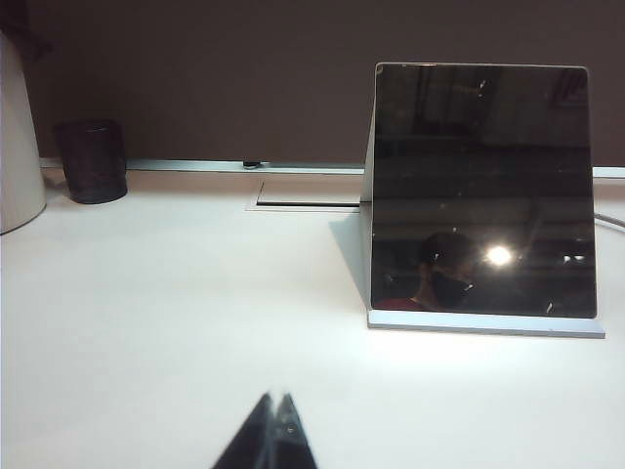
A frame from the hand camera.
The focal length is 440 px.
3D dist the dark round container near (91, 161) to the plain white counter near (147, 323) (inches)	12.2
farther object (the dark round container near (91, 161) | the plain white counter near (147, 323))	dark round container
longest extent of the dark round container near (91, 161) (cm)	11.4
